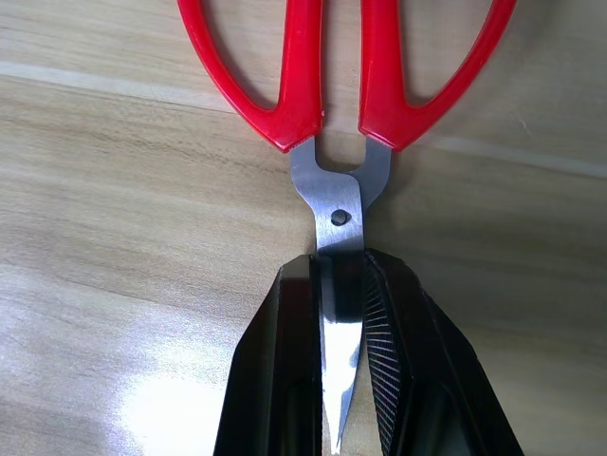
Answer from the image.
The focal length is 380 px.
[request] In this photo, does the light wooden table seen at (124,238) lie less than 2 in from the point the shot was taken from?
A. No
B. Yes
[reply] A
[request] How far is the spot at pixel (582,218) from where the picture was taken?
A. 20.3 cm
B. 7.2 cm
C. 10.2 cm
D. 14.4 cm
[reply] C
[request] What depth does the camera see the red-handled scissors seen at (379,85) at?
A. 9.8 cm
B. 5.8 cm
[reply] A
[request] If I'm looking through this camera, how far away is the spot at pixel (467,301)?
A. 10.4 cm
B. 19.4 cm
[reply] A
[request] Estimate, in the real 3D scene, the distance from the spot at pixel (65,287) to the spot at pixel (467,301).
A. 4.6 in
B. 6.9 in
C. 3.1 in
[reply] A
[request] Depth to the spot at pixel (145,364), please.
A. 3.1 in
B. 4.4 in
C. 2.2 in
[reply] B
